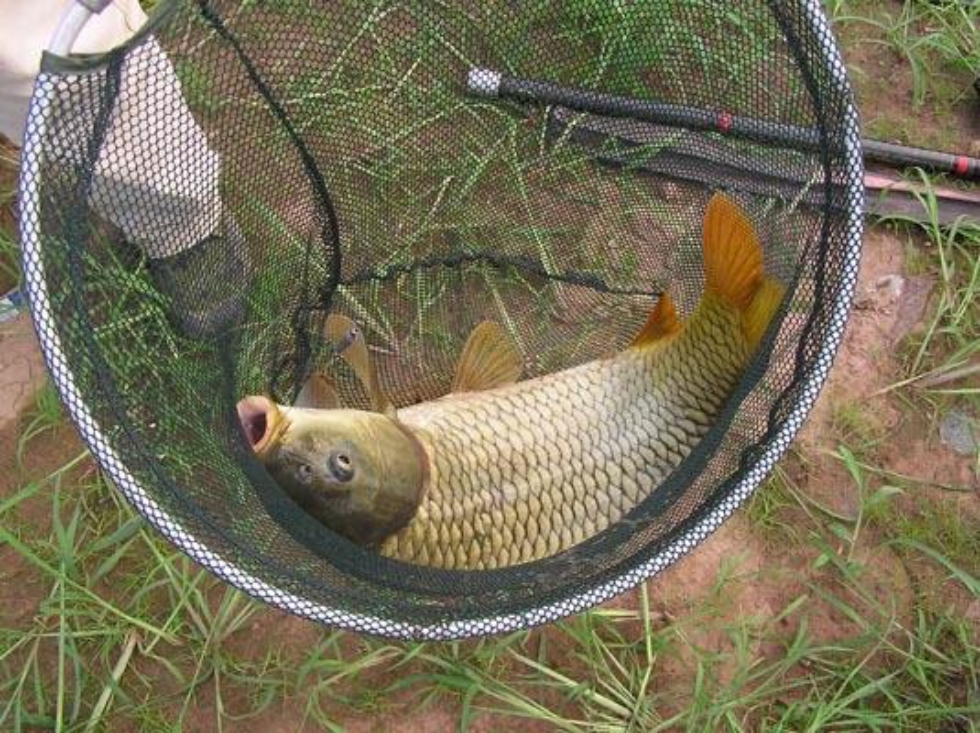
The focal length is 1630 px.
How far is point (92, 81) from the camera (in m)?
0.980
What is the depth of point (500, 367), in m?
1.267
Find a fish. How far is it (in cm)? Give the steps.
Location: (524, 431)
Endpoints: (304, 508), (781, 299)
Size in the image = sqrt((781 - 304)**2 + (508 - 299)**2) = 521 px
Actual size ~ 37.0 cm
Depth = focal length * actual size / size in the image = 1630 * 37.0 / 521 = 115.8 cm
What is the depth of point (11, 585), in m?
1.326
